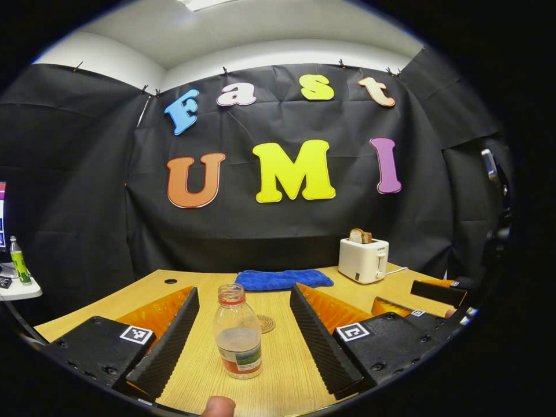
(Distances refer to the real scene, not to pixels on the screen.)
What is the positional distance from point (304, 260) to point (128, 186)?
0.955 m

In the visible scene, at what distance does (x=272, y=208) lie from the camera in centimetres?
75.6

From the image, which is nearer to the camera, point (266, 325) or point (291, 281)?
point (266, 325)

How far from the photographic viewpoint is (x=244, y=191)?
0.766 meters

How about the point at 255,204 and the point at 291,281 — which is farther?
the point at 255,204

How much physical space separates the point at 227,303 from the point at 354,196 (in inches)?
29.34

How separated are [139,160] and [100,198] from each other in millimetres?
325

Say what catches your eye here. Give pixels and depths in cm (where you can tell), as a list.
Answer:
- water bottle (238, 331)
- round coaster (266, 324): 38.7 cm

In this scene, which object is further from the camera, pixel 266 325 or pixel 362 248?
pixel 362 248

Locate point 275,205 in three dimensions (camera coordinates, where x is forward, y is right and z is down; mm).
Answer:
(759, -8, -15)

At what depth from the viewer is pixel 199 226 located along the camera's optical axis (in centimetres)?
73.2

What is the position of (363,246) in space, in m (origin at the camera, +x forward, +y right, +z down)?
(0.546, 0.282, 0.135)

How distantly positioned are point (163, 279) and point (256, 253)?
411 millimetres

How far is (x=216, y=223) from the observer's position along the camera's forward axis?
73.7 cm

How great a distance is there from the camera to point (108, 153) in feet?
1.971

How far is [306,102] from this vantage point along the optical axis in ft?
2.616

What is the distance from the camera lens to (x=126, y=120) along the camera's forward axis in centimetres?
69.4

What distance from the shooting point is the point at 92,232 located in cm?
49.6
